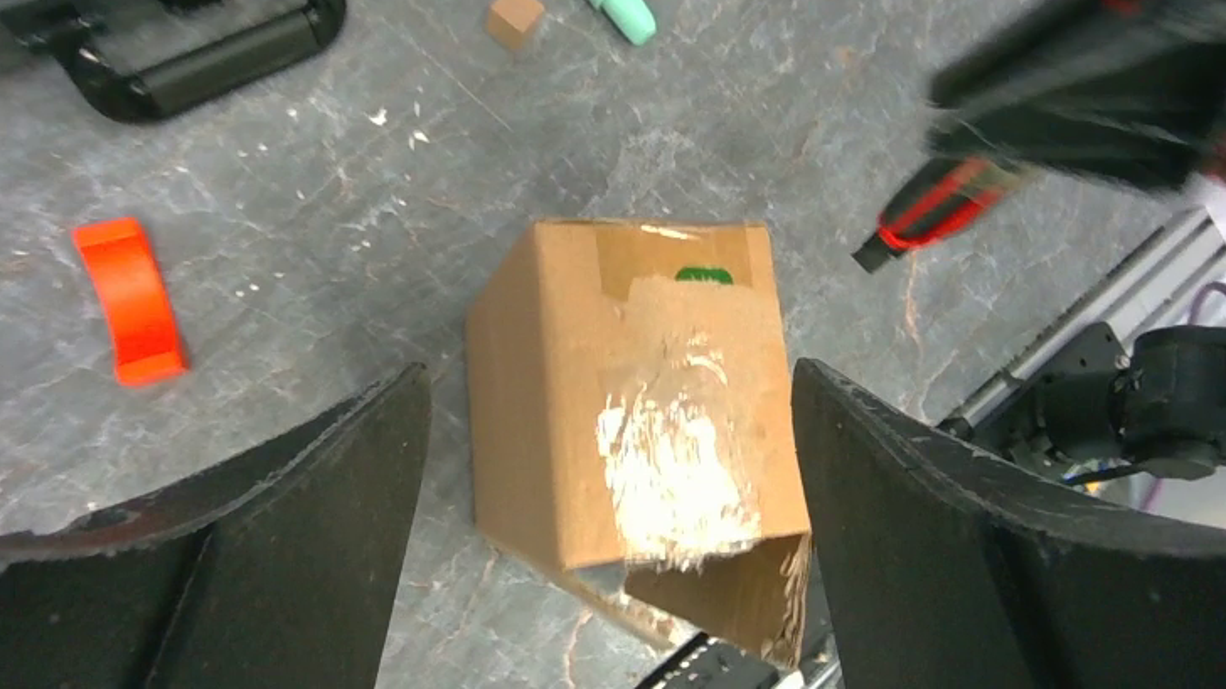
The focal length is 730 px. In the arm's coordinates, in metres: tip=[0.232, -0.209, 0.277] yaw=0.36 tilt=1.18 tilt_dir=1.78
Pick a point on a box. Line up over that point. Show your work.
Box: pixel (628, 361)
Going straight down, the gripper lands at: (442, 446)
Offset right in the image: about 0.039 m
Offset up in the image: about 0.019 m
Image right, in the arm's axes = (cos(yaw), sin(yaw)) = (cos(0.36), sin(0.36)) = (0.936, 0.352)
Image up, in the arm's axes = (-sin(yaw), cos(yaw)) = (-0.352, 0.936)
Move = offset right * image right + offset up * image up = 0.039 * (0.936, 0.352) + 0.019 * (-0.352, 0.936) = (0.030, 0.032) m
New position = tip + move = (0.232, -0.209) + (0.030, 0.032) = (0.262, -0.177) m
Length of the move = sqrt(0.030^2 + 0.032^2) = 0.044 m
Already lined up (within 0.02 m)? 0.044 >= 0.02, so no
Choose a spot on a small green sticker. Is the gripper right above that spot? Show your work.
Small green sticker: pixel (692, 275)
Going straight down, the gripper lands at: (442, 446)
Offset right in the image: about 0.064 m
Offset up in the image: about 0.052 m
Image right, in the arm's axes = (cos(yaw), sin(yaw)) = (cos(0.36), sin(0.36)) = (0.936, 0.352)
Image up, in the arm's axes = (-sin(yaw), cos(yaw)) = (-0.352, 0.936)
Move = offset right * image right + offset up * image up = 0.064 * (0.936, 0.352) + 0.052 * (-0.352, 0.936) = (0.042, 0.071) m
New position = tip + move = (0.232, -0.209) + (0.042, 0.071) = (0.274, -0.138) m
Length of the move = sqrt(0.042^2 + 0.071^2) = 0.082 m
Lined up (within 0.02 m)? 0.082 >= 0.02, so no
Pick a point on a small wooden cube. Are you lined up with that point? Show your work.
Small wooden cube: pixel (514, 14)
Going straight down, the gripper lands at: (442, 446)
Offset right in the image: about 0.025 m
Offset up in the image: about 0.253 m
Image right, in the arm's axes = (cos(yaw), sin(yaw)) = (cos(0.36), sin(0.36)) = (0.936, 0.352)
Image up, in the arm's axes = (-sin(yaw), cos(yaw)) = (-0.352, 0.936)
Move = offset right * image right + offset up * image up = 0.025 * (0.936, 0.352) + 0.253 * (-0.352, 0.936) = (-0.066, 0.246) m
New position = tip + move = (0.232, -0.209) + (-0.066, 0.246) = (0.166, 0.037) m
Length of the move = sqrt((-0.066)^2 + 0.246^2) = 0.255 m
Lined up (within 0.02 m)? 0.255 >= 0.02, so no
